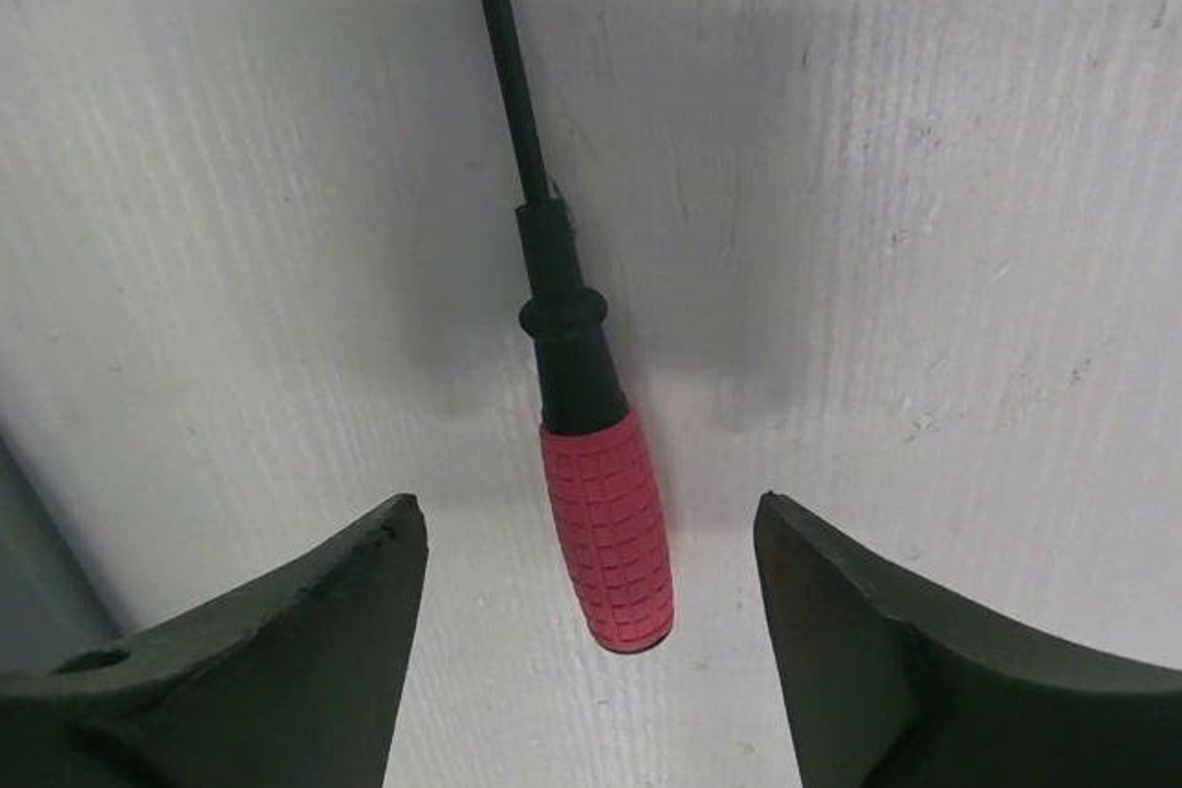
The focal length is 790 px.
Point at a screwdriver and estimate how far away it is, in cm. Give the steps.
Location: (605, 503)
Opposite edges: (519, 315), (603, 297)
Size in the image = sqrt((603 - 519)^2 + (315 - 297)^2) = 86 px
Actual size ≈ 1.6 cm
Depth = focal length * actual size / size in the image = 790 * 1.6 / 86 = 14.7 cm
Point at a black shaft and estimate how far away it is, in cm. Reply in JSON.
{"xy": [525, 127], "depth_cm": 13.4}
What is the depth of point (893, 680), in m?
0.081
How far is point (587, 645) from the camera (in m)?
0.202
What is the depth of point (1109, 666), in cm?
6.9
